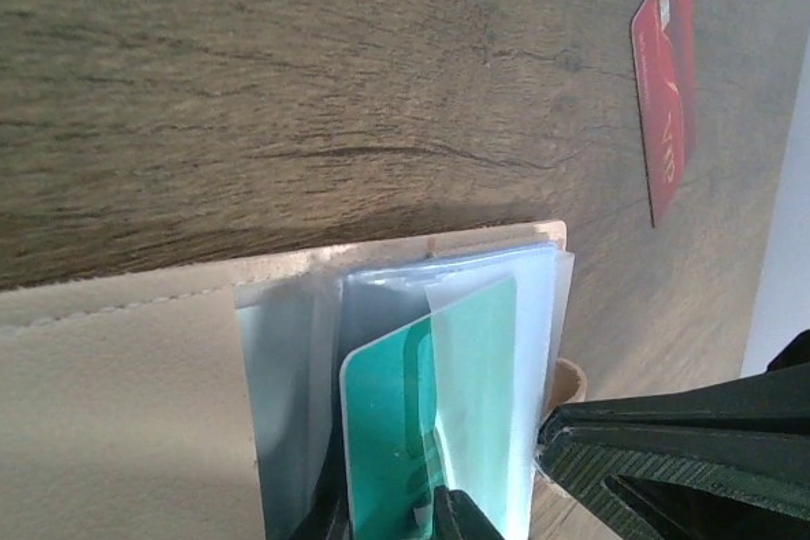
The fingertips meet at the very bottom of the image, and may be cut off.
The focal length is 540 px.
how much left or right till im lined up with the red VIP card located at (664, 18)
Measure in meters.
right by 0.091 m
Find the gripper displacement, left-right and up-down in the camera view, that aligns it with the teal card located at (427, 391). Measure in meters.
right by 0.005 m and up by 0.024 m
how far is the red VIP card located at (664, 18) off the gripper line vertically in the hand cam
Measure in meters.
up by 0.091 m
